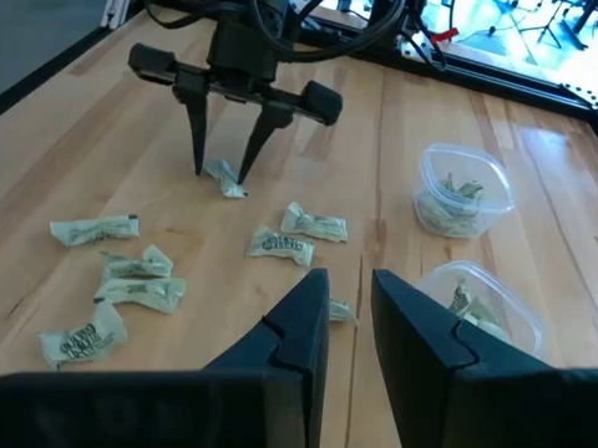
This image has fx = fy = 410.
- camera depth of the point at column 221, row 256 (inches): 13.0
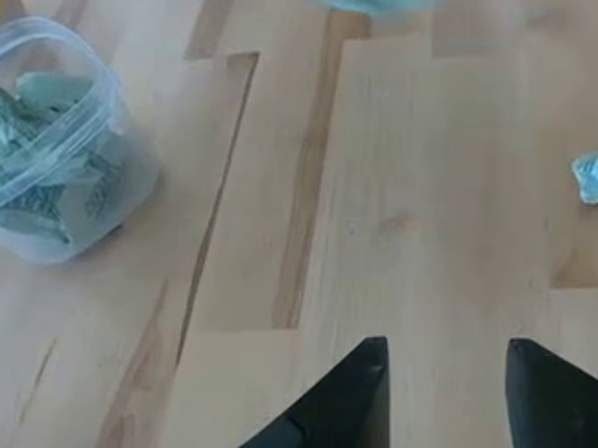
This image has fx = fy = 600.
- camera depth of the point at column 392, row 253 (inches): 8.6
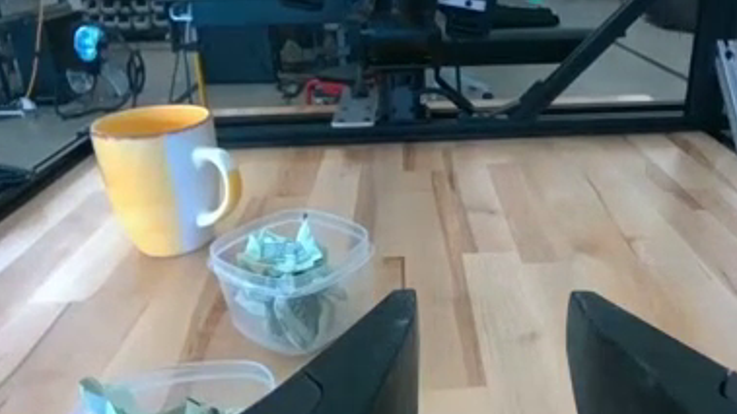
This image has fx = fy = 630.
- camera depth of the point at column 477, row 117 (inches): 21.5
